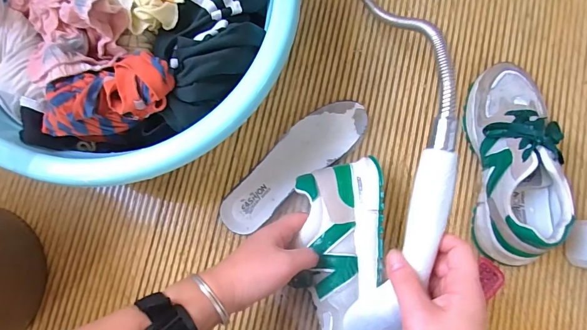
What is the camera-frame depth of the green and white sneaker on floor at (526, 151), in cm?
42.8
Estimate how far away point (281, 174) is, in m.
0.473
